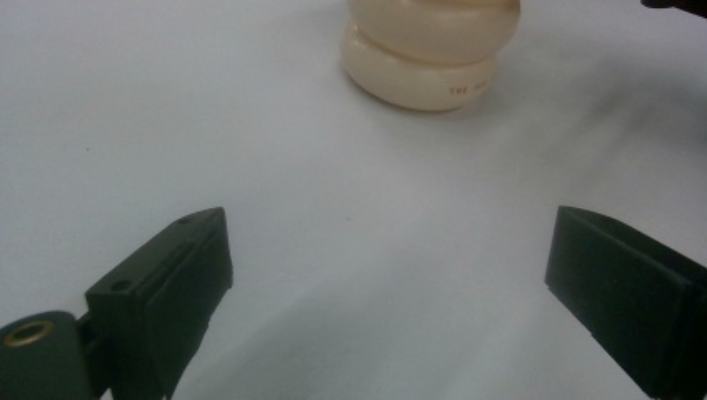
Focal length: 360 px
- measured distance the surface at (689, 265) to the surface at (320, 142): 155 mm.
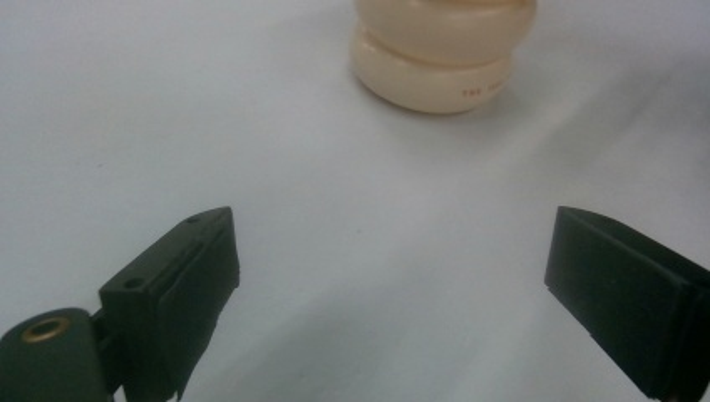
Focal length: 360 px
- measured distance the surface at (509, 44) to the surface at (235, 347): 190 mm.
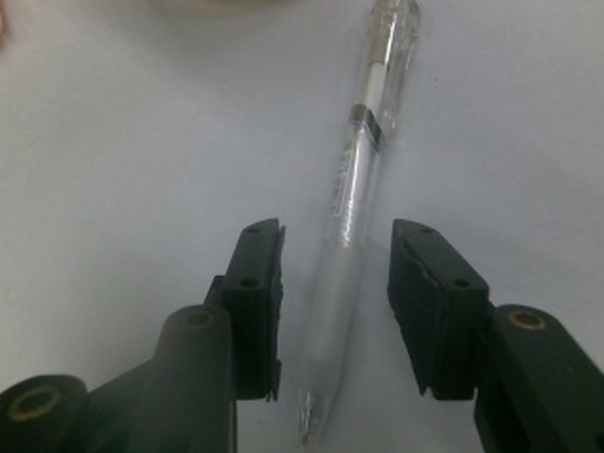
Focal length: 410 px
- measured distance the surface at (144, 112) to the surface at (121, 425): 108 mm.
